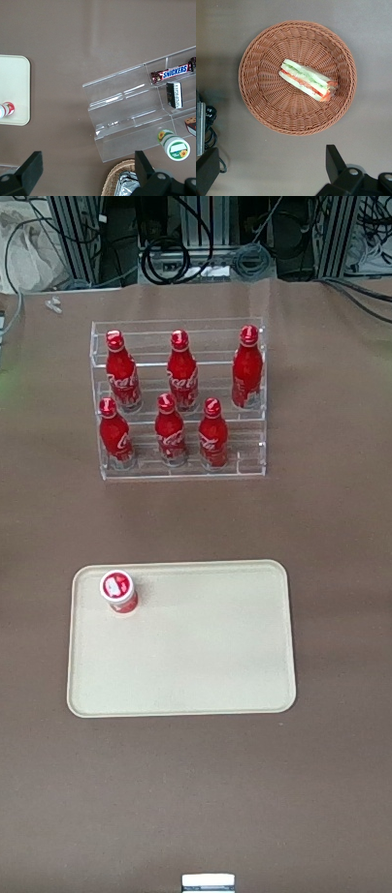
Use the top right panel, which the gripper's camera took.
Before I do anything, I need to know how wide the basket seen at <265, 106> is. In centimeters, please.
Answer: The width of the basket seen at <265, 106> is 29.0 cm.
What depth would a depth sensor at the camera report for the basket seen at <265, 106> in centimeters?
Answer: The basket seen at <265, 106> appears at a camera distance of 50.4 cm.
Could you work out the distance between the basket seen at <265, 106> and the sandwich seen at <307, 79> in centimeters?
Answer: Measured in 3D, the distance from the basket seen at <265, 106> to the sandwich seen at <307, 79> is 16.3 cm.
